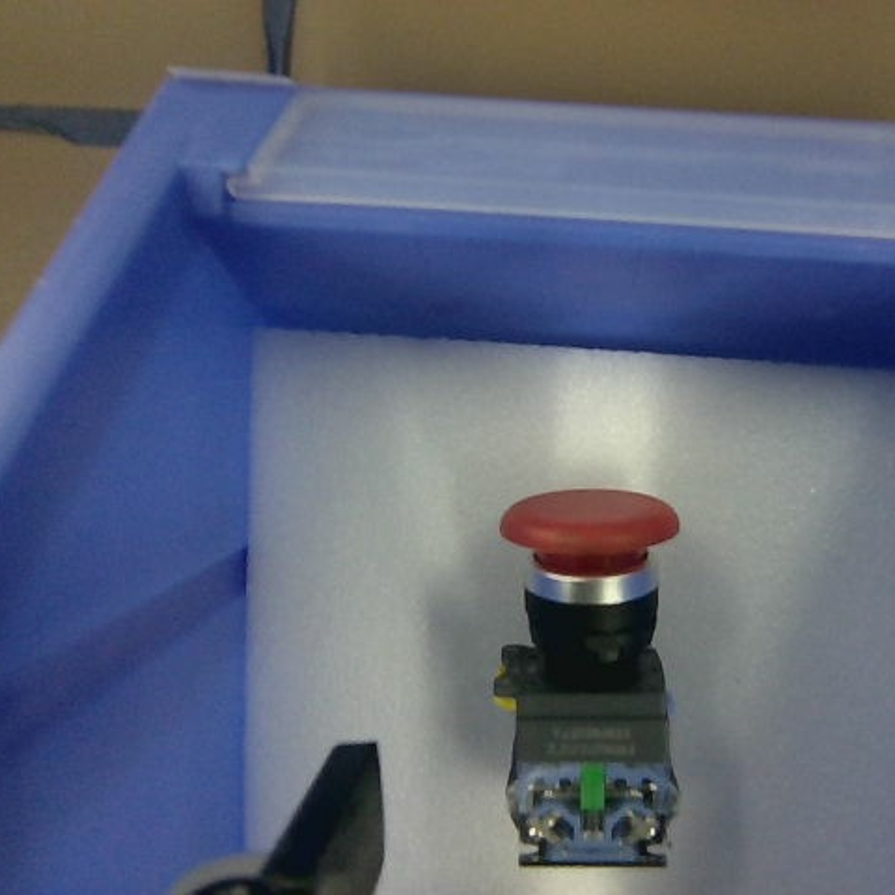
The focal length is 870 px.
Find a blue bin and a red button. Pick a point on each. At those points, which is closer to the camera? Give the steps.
Blue bin: at (109, 560), depth ≈ 14.8 cm
Red button: at (588, 528), depth ≈ 18.5 cm
Compare the depths: 14.8 < 18.5
Answer: blue bin
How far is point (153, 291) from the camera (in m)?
0.156
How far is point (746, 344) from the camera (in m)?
0.202
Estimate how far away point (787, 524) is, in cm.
21.3
